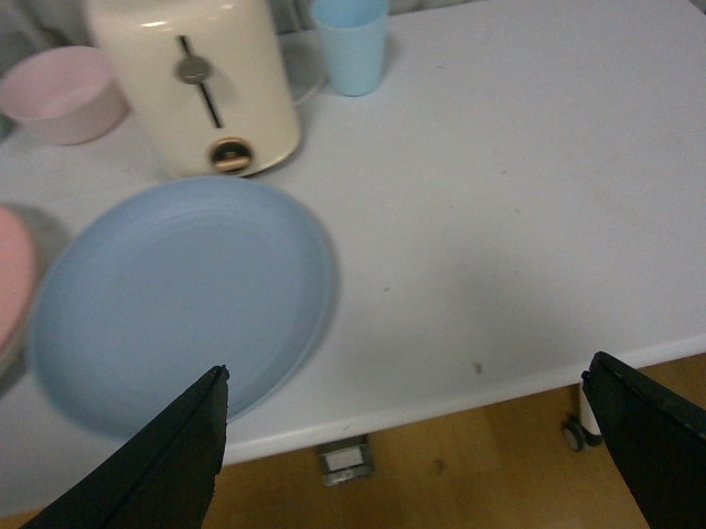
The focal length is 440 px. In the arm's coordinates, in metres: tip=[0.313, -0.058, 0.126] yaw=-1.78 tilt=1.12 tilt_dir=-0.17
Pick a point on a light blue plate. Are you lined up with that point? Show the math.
Light blue plate: at (202, 274)
Spot straight below the gripper: (388, 491)
Error right in the picture ≈ -0.150 m
Error up in the picture ≈ 0.162 m
Picture right, in the arm's axes = (cos(yaw), sin(yaw)) = (cos(-1.78), sin(-1.78)) = (-0.208, -0.978)
Picture up, in the arm's axes = (-sin(yaw), cos(yaw)) = (0.978, -0.208)
Move = error right × picture right + error up × picture up = -0.150 × (-0.208, -0.978) + 0.162 × (0.978, -0.208) = (0.190, 0.113) m
Goal = tip + move = (0.313, -0.058) + (0.190, 0.113) = (0.503, 0.055) m
Length of the move = √(0.190² + 0.113²) = 0.221 m
Lined up (within 0.02 m)? 0.221 ≥ 0.02, so no
